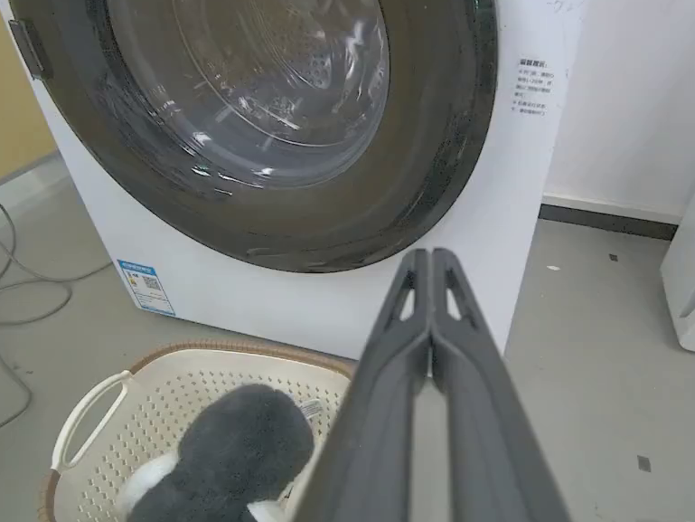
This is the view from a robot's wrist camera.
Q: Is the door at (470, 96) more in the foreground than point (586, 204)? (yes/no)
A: yes
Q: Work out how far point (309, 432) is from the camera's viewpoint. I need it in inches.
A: 22.0 in
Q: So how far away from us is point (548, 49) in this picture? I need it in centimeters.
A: 32.5 cm
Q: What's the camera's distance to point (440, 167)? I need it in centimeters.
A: 38.8 cm
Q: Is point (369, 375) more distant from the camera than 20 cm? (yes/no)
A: no
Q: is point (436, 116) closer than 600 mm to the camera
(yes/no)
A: yes
